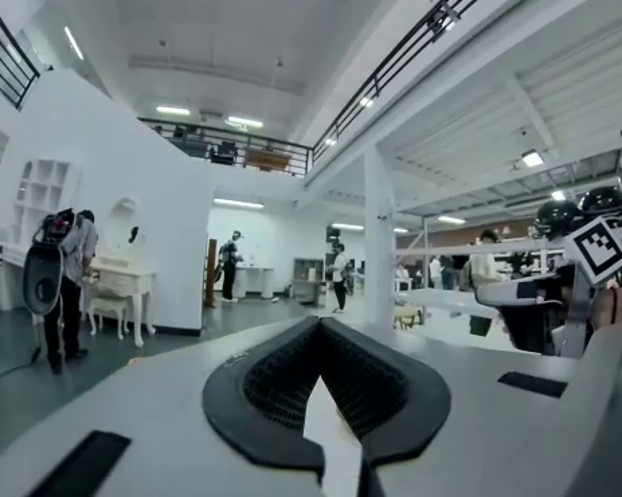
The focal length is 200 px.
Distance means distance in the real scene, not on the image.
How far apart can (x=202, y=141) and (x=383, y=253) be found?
4.156 meters

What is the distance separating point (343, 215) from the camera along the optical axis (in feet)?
16.347

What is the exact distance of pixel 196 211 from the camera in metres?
2.306

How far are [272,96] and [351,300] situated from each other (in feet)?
18.587

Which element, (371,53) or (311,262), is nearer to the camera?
(371,53)

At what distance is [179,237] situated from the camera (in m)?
2.207

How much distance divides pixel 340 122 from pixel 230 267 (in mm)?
3607

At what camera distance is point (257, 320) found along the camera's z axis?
316.3cm

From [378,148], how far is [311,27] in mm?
3297

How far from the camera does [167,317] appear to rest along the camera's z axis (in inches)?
83.10

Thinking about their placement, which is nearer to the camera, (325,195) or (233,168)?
(233,168)

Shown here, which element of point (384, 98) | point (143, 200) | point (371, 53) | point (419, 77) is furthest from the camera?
point (371, 53)

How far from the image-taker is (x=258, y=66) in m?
3.585

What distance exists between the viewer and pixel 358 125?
2.205 metres

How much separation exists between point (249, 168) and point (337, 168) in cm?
202.6

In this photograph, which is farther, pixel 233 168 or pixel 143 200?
pixel 233 168

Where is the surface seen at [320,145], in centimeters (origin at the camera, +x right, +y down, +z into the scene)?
(21.1, -229.8, 416.2)

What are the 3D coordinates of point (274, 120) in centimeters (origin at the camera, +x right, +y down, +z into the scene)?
(-115.3, -395.1, 545.4)

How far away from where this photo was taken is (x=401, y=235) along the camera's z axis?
184.88 inches

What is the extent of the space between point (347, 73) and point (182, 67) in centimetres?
407.9

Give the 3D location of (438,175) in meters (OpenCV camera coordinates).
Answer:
(2.305, -1.252, 3.119)

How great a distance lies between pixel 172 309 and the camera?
214.2 centimetres

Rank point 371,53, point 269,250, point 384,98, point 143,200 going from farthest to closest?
point 269,250 → point 371,53 → point 143,200 → point 384,98
